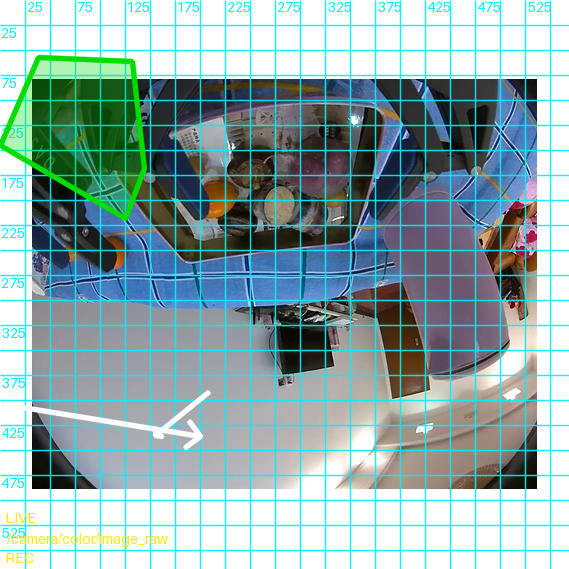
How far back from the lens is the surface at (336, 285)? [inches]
Looks like 11.8 in.
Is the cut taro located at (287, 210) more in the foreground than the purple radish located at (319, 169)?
No.
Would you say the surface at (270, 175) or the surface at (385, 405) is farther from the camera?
The surface at (385, 405) is further.
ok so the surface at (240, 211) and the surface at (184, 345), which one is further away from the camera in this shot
Farther: the surface at (184, 345)
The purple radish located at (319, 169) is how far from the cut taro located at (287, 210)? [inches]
Just about 2.2 in.
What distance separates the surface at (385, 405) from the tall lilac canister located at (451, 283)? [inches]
They're about 170.7 in apart.
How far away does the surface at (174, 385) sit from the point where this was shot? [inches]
Depth: 36.1 in.
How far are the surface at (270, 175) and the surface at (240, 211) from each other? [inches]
Roughly 2.0 in in a straight line.
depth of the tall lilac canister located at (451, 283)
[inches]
Roughly 5.9 in.
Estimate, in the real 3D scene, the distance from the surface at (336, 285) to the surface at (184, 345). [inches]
About 48.2 in apart.
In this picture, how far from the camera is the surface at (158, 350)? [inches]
Maybe 37.6 in.
